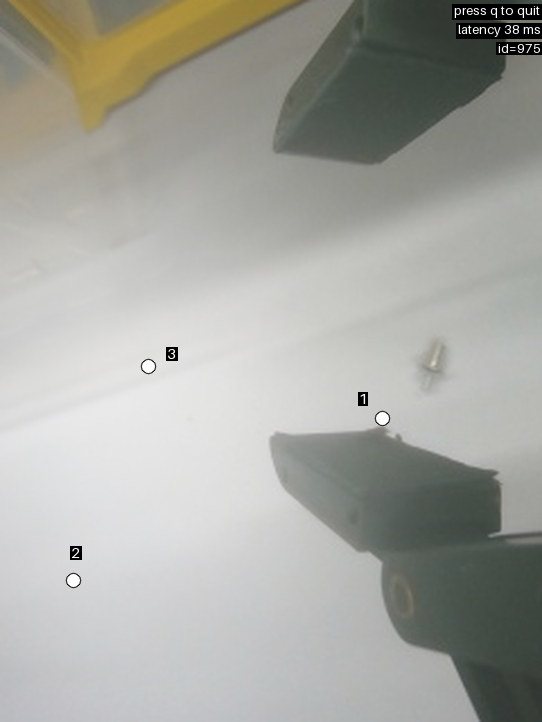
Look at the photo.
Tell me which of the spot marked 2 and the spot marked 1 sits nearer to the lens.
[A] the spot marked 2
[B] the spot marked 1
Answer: B
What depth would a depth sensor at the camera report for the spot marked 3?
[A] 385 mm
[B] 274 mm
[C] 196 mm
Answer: C
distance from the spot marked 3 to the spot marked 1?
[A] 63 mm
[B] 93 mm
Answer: B
